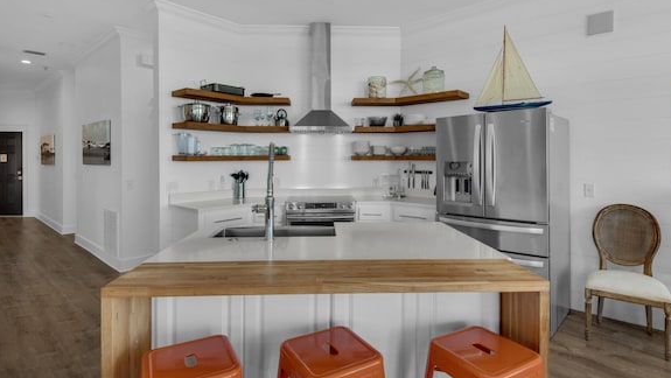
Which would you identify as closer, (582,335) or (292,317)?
(292,317)

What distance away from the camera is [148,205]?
4967mm

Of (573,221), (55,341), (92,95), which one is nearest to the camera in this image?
(55,341)

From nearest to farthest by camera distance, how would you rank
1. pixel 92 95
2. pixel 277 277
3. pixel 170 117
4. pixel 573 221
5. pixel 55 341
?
pixel 277 277 < pixel 55 341 < pixel 573 221 < pixel 170 117 < pixel 92 95

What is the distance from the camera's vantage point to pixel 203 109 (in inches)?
163

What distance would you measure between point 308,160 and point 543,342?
3696mm

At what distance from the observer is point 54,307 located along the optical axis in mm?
3610

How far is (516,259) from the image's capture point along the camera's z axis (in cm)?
322

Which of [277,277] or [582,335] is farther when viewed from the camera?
[582,335]

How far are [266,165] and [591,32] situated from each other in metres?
3.56

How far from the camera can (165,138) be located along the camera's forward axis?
4164 mm

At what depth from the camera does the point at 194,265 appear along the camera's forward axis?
5.34ft

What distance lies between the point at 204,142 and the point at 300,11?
183cm

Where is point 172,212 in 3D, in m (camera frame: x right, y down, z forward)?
(-1.73, 0.25, 4.15)

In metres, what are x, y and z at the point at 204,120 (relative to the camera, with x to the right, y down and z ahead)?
(-1.40, -0.73, 4.19)

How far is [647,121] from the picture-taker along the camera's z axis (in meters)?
3.18

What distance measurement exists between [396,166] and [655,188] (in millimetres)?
2575

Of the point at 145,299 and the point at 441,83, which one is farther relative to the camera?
the point at 441,83

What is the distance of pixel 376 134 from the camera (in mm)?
4940

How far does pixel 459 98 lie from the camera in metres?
4.24

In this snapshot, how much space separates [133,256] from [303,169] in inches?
93.5

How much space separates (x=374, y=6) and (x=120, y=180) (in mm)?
3608

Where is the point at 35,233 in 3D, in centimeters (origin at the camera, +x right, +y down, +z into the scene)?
(-548, 82, 714)
